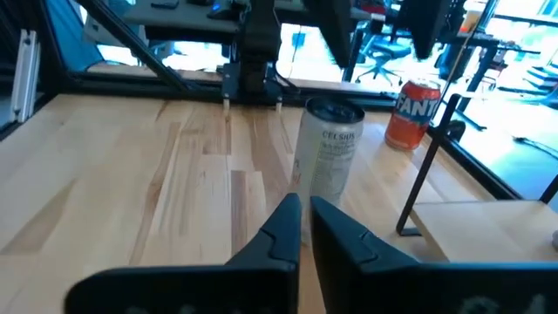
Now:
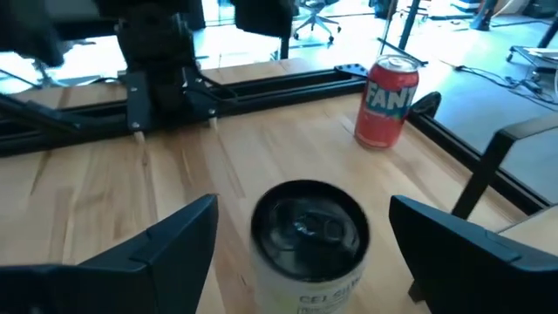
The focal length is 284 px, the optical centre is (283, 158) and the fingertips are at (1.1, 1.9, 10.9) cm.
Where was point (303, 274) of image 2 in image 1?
[328, 119]
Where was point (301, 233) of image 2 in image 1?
[329, 110]
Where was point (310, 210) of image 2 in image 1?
[336, 106]
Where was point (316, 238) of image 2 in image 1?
[336, 112]
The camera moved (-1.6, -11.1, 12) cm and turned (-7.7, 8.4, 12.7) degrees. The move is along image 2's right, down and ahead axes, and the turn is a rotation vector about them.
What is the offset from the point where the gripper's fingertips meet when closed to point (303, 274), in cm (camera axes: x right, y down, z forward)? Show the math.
Same point in image 1: (328, 119)
Lens distortion: small
Without the rotation = (328, 119) rotated by (7.7, -8.4, -12.7) degrees = (273, 75)
Disparity in y = 75 - 274 = -199 px
Pixels from centre = 75 - 158 = -83 px
Depth = (focal length × move down - pixels from centre × move ahead) / disparity = (284 × (-11.1) - (-83) × 12) / (-199) = (-3152.4 - (-996)) / (-199) = -2156.4 / (-199) = 10.8 cm
Right of the camera = (x - centre x) × depth / focal length = (303 - 283) × 10.8 / 284 = 0.8 cm
Down from the camera = (y - centre y) × depth / focal length = (274 - 158) × 10.8 / 284 = 4.4 cm
From the fingertips = (right, down, depth) - fingertips = (0.8, 4.4, 10.8) - (1.1, 1.9, 10.9) = (-0.3, 2.5, -0.1) cm
Between the fingers? no
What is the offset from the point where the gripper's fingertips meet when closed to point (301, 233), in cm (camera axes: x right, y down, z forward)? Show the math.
Same point in image 1: (329, 110)
Lens distortion: small
Without the rotation = (329, 110) rotated by (7.7, -8.4, -12.7) degrees = (272, 66)
Disparity in y = 66 - 233 = -167 px
Pixels from centre = 66 - 158 = -92 px
Depth = (focal length × move down - pixels from centre × move ahead) / disparity = (284 × (-11.1) - (-92) × 12) / (-167) = (-3152.4 - (-1104)) / (-167) = -2048.4 / (-167) = 12.3 cm
Right of the camera = (x - centre x) × depth / focal length = (301 - 283) × 12.3 / 284 = 0.8 cm
Down from the camera = (y - centre y) × depth / focal length = (233 - 158) × 12.3 / 284 = 3.2 cm
From the fingertips = (right, down, depth) - fingertips = (0.8, 3.2, 12.3) - (1.1, 1.9, 10.9) = (-0.3, 1.3, 1.4) cm
Between the fingers? no
